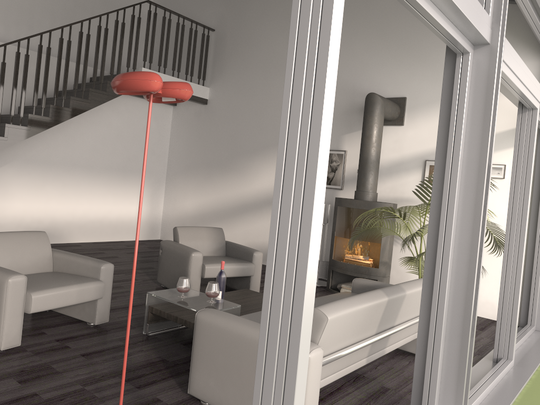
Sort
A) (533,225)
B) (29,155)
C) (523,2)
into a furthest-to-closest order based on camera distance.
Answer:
(29,155), (533,225), (523,2)

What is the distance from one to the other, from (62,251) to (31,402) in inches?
70.0

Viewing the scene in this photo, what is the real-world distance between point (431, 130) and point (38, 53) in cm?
533

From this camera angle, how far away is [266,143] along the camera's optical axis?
7798mm

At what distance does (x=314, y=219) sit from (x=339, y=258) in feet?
16.8

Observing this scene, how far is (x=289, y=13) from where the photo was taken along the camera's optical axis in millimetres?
7657

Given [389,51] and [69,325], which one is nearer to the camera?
[69,325]

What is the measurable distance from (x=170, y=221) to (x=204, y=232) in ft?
11.9

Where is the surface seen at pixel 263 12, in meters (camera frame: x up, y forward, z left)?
(2.95, 8.01, 0.11)

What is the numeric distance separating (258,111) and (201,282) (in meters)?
3.27

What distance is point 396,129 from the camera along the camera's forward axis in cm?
638

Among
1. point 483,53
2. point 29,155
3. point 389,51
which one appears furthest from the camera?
point 29,155

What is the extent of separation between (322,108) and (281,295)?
1.85ft

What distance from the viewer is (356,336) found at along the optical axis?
2804 millimetres

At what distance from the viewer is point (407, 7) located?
2.05 metres

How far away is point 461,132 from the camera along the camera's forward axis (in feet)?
8.53

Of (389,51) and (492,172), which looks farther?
(389,51)

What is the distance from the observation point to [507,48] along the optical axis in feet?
9.49

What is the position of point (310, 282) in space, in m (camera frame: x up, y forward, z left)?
(-0.29, 1.36, -0.12)

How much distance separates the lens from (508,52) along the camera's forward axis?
9.52 ft

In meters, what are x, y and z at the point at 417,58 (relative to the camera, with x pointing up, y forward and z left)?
(1.69, 6.25, -1.98)

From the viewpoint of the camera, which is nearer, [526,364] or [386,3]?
[526,364]

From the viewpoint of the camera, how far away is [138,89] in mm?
2153
